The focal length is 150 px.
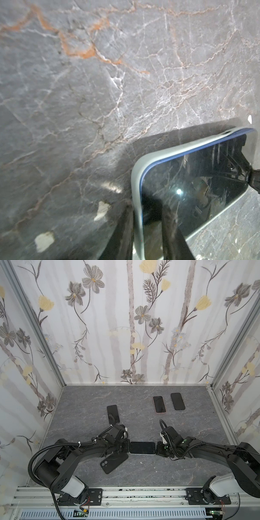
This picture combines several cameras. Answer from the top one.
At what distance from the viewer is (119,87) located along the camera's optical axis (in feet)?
0.293

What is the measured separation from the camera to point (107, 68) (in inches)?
3.36

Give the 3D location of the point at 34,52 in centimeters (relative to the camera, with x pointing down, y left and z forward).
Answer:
(-3.3, 4.3, 7.1)

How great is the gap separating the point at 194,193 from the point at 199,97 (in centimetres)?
7.4

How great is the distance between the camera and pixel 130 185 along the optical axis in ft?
0.321

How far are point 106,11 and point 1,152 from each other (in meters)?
0.083

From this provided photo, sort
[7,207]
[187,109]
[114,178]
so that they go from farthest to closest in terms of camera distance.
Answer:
[187,109]
[114,178]
[7,207]

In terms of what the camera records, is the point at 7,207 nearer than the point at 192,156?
Yes

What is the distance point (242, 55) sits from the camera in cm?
14.6

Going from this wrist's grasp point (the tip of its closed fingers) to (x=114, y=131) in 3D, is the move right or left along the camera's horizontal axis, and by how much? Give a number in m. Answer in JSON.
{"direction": "left", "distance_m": 0.019}

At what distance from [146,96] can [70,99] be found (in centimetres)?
4.6

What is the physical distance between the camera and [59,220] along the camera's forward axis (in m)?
0.082

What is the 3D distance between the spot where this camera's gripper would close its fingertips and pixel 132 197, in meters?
0.014

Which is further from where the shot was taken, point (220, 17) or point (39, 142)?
point (220, 17)

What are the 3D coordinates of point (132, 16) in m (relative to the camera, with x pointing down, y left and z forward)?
(-0.065, -0.002, 0.089)

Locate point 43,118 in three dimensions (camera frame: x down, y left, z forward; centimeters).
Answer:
(-0.5, 4.1, 7.4)

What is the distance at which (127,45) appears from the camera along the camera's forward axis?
8.9 centimetres

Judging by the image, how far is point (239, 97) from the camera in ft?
0.491

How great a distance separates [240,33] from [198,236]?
200 millimetres

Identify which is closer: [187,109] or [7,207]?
[7,207]

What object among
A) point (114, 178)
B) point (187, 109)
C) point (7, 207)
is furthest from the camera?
point (187, 109)

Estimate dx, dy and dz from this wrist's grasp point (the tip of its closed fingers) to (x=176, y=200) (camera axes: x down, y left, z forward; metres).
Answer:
(-0.004, -0.023, 0.005)

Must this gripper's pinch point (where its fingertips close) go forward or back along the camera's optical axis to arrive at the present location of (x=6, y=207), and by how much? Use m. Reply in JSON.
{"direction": "back", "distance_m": 0.022}

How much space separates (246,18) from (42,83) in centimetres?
20.5

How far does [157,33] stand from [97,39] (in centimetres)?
4.2

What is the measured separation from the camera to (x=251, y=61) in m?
0.155

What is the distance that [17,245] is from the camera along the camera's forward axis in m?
0.075
